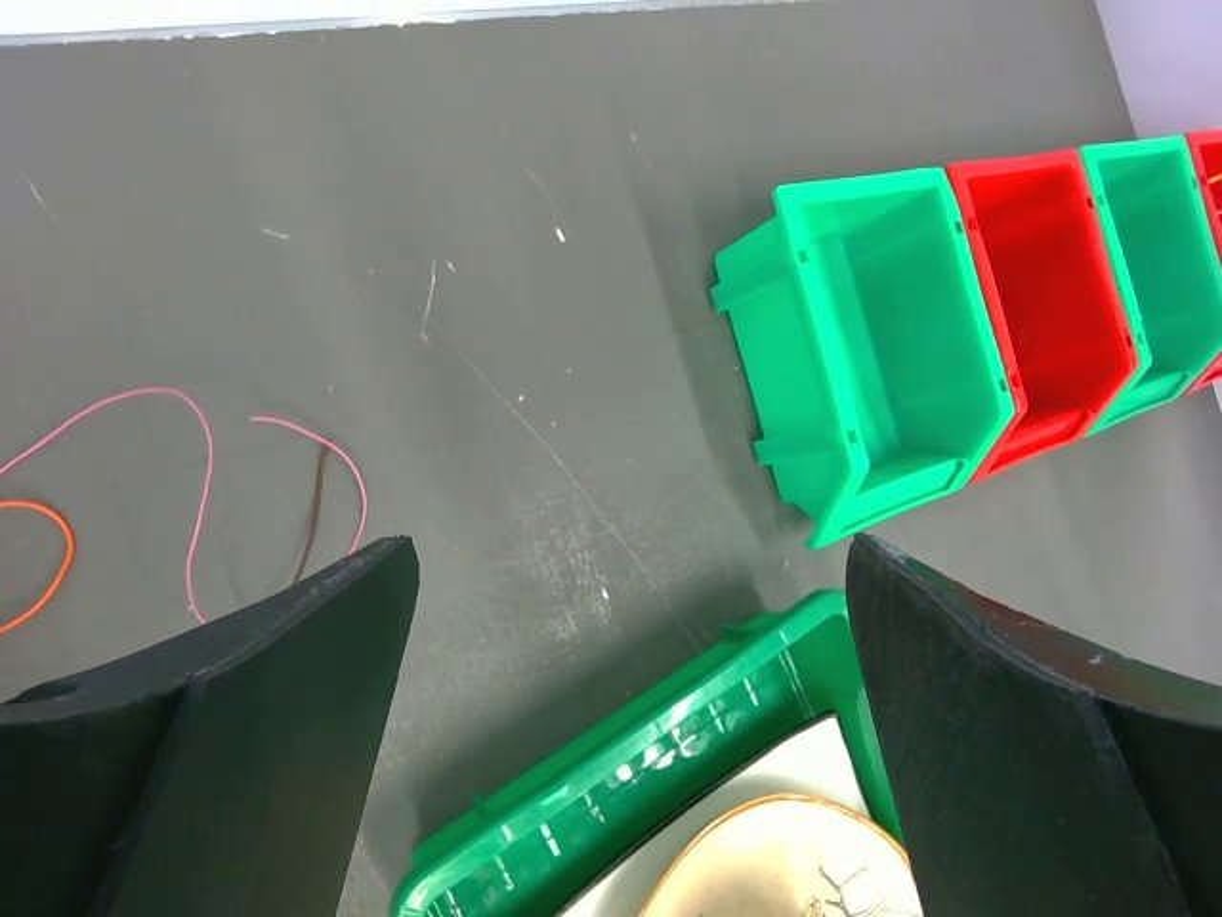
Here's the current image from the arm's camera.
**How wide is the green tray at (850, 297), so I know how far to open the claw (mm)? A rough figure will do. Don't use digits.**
one hundred thirty-two millimetres

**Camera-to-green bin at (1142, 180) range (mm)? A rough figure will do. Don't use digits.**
five hundred eighteen millimetres

